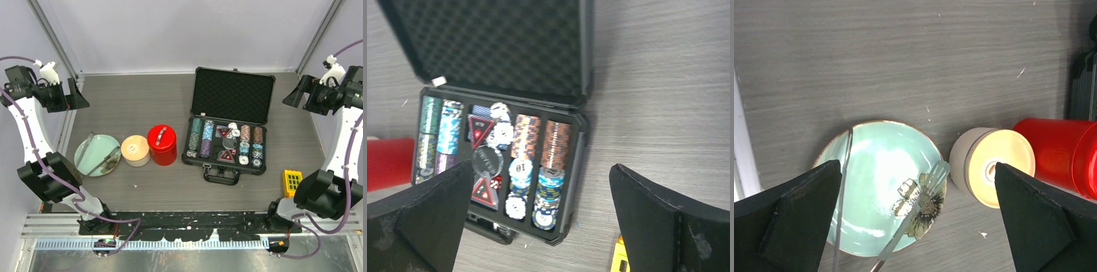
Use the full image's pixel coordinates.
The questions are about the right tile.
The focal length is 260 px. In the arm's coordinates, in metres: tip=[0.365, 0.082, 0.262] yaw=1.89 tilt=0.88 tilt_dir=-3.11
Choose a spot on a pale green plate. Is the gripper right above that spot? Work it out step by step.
Pale green plate: at (876, 150)
Going straight down, the gripper lands at: (866, 140)
Offset right in the image ≈ 0.014 m
Offset up in the image ≈ -0.016 m
Image right, in the arm's axes = (cos(yaw), sin(yaw)) = (cos(1.89), sin(1.89)) = (-0.314, 0.949)
Image up, in the arm's axes = (-sin(yaw), cos(yaw)) = (-0.949, -0.314)
Move = offset right · image right + offset up · image up = 0.014 · (-0.314, 0.949) + (-0.016) · (-0.949, -0.314) = (0.011, 0.018) m
Target = tip + move = (0.365, 0.082) + (0.011, 0.018) = (0.376, 0.100) m
Distance to move = √(0.011² + 0.018²) = 0.021 m
Lined up (within 0.02 m)? 0.021 ≥ 0.02, so no
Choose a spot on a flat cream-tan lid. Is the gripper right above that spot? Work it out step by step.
Flat cream-tan lid: at (1010, 157)
Going straight down, the gripper lands at: (866, 140)
Offset right in the image ≈ 0.200 m
Offset up in the image ≈ -0.026 m
Image right, in the arm's axes = (cos(yaw), sin(yaw)) = (cos(1.89), sin(1.89)) = (-0.314, 0.949)
Image up, in the arm's axes = (-sin(yaw), cos(yaw)) = (-0.949, -0.314)
Move = offset right · image right + offset up · image up = 0.200 · (-0.314, 0.949) + (-0.026) · (-0.949, -0.314) = (-0.038, 0.198) m
Target = tip + move = (0.365, 0.082) + (-0.038, 0.198) = (0.327, 0.280) m
Distance to move = √((-0.038)² + 0.198²) = 0.202 m
Lined up (within 0.02 m)? 0.202 ≥ 0.02, so no
